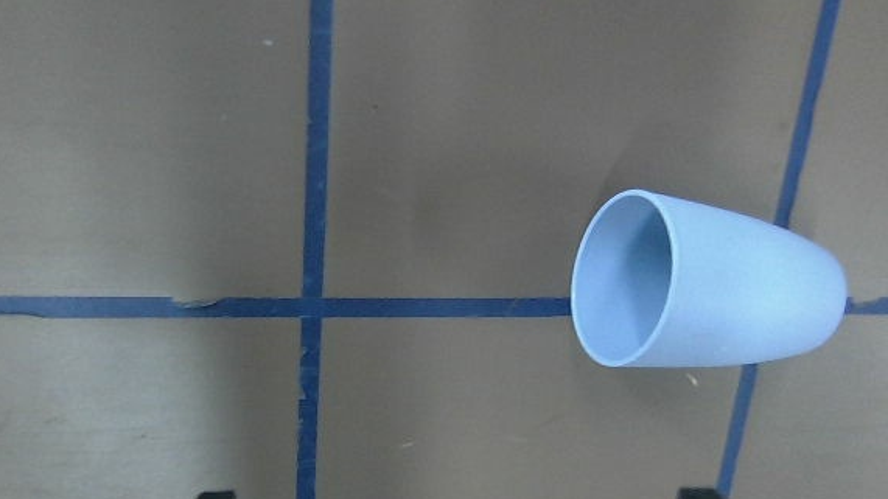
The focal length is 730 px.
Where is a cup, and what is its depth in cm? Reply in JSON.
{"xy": [681, 283], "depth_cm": 29.0}
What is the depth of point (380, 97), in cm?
32.2
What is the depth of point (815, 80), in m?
0.35
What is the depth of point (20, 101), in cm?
29.8
